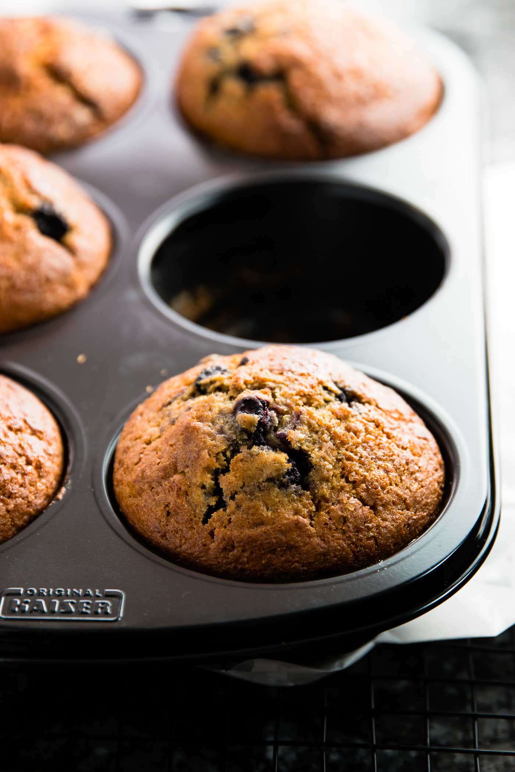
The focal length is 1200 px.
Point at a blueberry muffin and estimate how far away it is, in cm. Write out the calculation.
Position in the image: (278, 466)
Opposite edges: (116, 461), (442, 473)
Span in the image = sqrt((442 - 116)^2 + (473 - 461)^2) = 326 px
True span: about 6.1 cm
Distance from the camera = focal length * true span / span in the image = 1200 * 6.1 / 326 = 22.5 cm
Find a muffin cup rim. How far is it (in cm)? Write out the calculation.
Position in the image: (404, 553)
Opposite edges: (105, 516), (466, 470)
Span in the image = sqrt((466 - 105)^2 + (516 - 470)^2) = 364 px
True span: about 7.1 cm
Distance from the camera = focal length * true span / span in the image = 1200 * 7.1 / 364 = 23.4 cm
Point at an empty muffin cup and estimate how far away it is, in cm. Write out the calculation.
Position in the image: (292, 259)
Opposite edges: (139, 264), (446, 259)
Span in the image = sqrt((446 - 139)^2 + (264 - 259)^2) = 307 px
True span: about 7.9 cm
Distance from the camera = focal length * true span / span in the image = 1200 * 7.9 / 307 = 30.9 cm
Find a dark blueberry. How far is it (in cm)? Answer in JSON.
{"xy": [259, 411], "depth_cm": 22.2}
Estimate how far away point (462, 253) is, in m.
0.274
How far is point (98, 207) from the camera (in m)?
0.291
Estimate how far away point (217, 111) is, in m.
0.309
